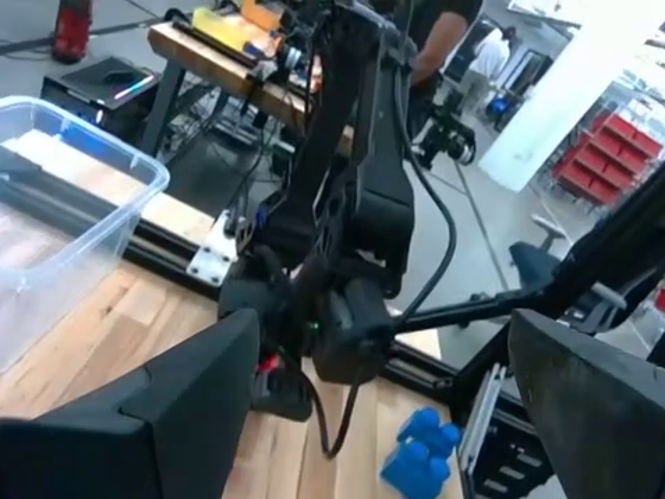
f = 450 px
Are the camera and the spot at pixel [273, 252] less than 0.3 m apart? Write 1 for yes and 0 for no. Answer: 0
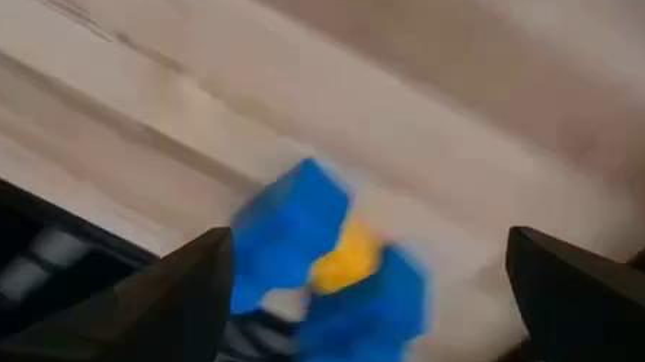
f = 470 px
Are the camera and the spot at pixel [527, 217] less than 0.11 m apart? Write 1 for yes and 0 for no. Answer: 0
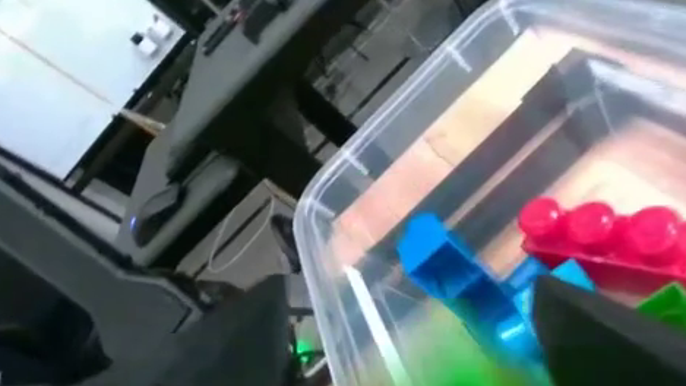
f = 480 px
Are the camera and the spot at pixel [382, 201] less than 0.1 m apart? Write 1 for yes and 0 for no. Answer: 0
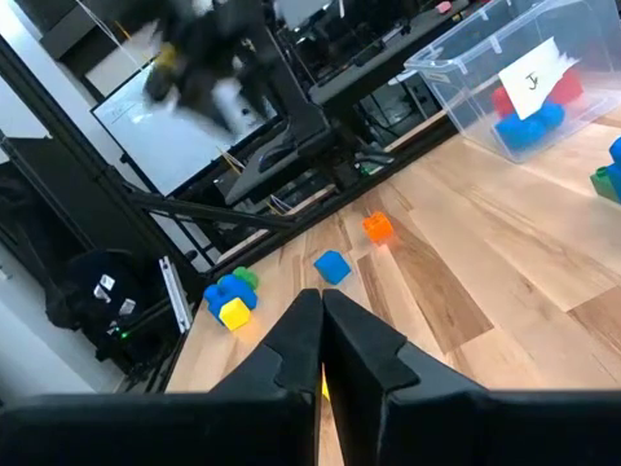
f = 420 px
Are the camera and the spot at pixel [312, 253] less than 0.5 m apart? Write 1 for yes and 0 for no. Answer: 0
